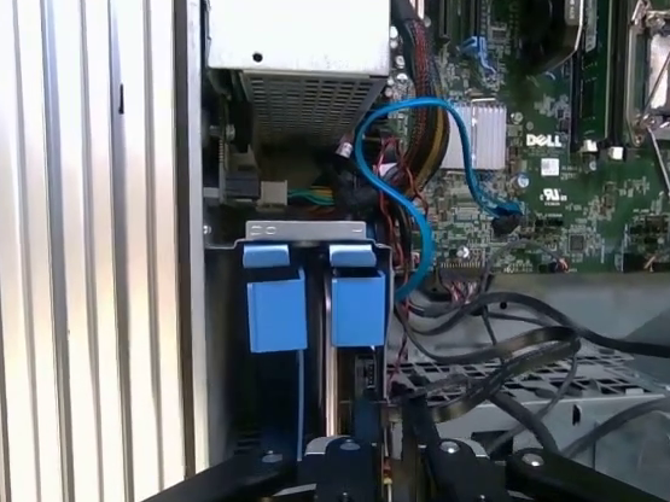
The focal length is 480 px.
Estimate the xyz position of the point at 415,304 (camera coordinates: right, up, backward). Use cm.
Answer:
(5.5, -3.7, -32.5)

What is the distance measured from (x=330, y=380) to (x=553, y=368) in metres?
0.192

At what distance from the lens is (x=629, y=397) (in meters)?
0.255

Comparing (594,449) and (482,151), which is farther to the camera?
(482,151)

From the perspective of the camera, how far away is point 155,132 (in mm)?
314

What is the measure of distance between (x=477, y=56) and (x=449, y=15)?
3.2cm

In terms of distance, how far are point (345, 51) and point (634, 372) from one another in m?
0.270

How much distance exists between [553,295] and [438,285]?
0.095 metres

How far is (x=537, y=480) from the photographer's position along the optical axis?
0.087 meters

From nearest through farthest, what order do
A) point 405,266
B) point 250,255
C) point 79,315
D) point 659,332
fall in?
point 250,255
point 405,266
point 659,332
point 79,315

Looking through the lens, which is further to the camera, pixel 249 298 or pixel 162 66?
pixel 162 66

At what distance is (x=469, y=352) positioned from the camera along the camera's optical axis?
1.105 ft

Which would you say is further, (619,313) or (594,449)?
(619,313)

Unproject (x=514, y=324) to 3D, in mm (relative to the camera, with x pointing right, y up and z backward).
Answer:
(131, -53, -343)

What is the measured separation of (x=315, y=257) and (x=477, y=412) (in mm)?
131

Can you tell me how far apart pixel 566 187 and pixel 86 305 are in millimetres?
334

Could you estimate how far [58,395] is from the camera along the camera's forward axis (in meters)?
0.308

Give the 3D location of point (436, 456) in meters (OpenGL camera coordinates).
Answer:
(0.021, -0.044, -0.099)

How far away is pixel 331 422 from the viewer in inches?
7.29

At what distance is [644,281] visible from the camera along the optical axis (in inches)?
14.07

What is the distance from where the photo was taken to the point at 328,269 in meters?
0.182

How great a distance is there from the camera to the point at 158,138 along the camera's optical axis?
31.4cm

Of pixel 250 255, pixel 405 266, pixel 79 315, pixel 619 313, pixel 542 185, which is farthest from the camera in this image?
pixel 619 313
